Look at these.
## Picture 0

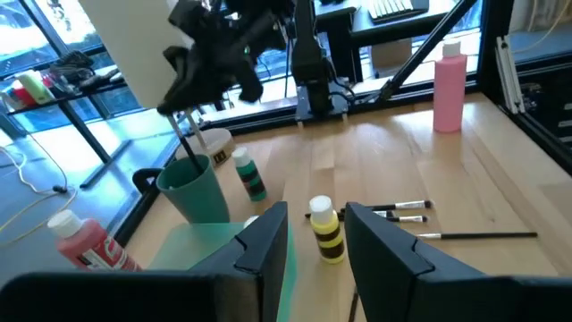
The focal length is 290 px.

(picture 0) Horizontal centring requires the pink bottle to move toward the left.
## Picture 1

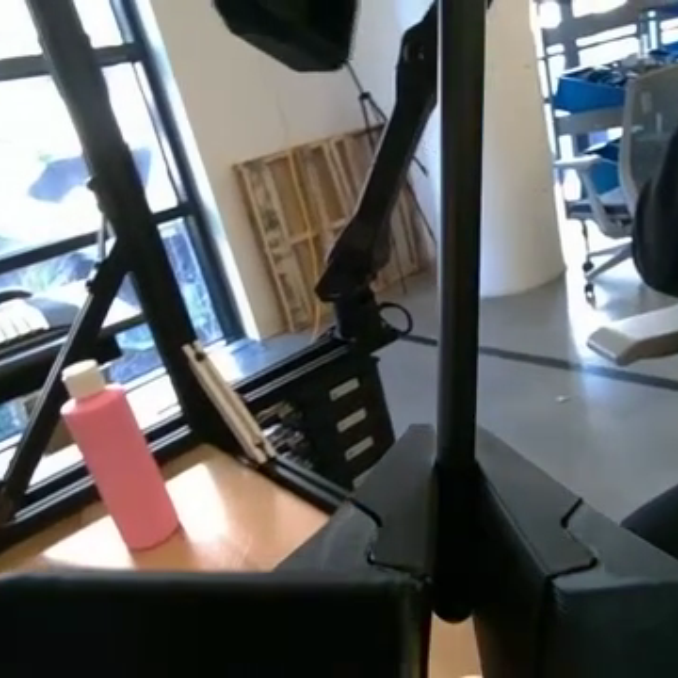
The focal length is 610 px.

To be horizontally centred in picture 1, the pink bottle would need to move right.
